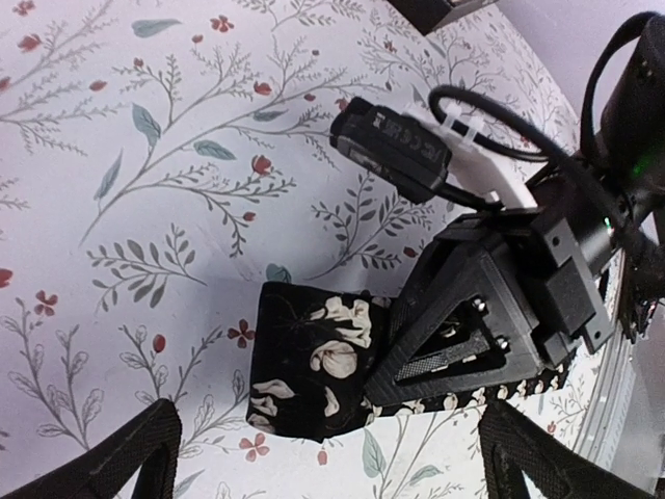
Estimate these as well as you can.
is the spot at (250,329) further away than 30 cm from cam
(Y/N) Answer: N.
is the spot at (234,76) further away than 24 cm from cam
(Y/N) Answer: N.
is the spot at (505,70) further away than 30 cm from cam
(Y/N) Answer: Y.
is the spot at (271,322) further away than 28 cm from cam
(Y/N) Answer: N.
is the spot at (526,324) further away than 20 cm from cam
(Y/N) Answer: N.
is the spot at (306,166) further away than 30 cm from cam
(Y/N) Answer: N.
